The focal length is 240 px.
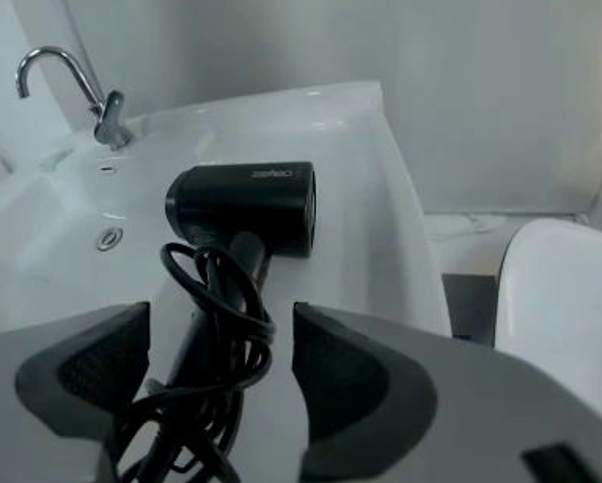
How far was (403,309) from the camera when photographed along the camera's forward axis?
6.49 inches

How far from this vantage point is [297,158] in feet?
1.021

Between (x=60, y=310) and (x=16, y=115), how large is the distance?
2.534 ft

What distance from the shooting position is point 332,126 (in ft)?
1.129

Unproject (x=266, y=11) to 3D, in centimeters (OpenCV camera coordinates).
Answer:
(-3.3, -42.2, 31.6)

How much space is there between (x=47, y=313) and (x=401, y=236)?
1.802ft

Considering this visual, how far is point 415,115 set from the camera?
46.4 centimetres

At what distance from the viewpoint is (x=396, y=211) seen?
21.3 centimetres

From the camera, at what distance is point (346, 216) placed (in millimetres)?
236

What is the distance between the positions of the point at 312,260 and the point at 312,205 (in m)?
0.062

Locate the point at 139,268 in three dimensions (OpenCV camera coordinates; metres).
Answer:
(-0.268, 0.058, 0.347)

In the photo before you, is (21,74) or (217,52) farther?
(217,52)

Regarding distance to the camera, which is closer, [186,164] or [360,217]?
[360,217]

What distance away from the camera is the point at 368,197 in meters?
0.239

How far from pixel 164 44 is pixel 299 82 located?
331 millimetres

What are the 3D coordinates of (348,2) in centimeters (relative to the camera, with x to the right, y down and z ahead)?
(11.9, -40.3, 30.3)

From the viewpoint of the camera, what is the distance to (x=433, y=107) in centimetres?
44.6

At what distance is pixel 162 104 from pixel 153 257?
0.423 meters

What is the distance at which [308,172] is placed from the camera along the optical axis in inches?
6.56

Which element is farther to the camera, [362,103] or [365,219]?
[362,103]

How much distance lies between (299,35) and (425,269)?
17.56 inches
